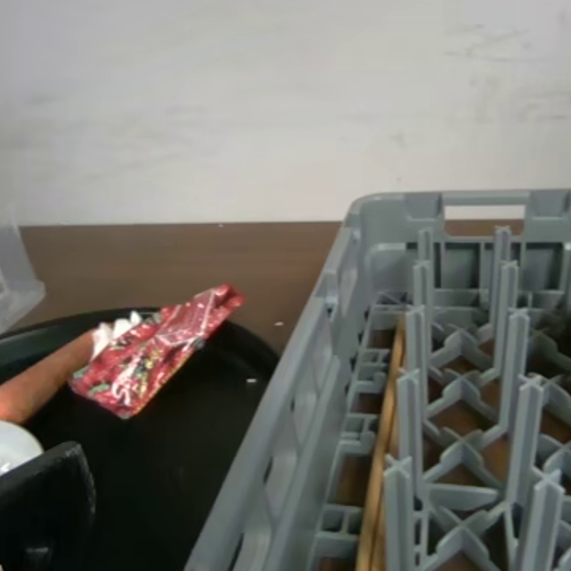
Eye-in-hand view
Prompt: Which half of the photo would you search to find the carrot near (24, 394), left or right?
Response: Left

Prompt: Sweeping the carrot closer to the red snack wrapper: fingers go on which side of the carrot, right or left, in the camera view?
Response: Left

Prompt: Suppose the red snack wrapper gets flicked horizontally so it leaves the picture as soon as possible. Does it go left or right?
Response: Left

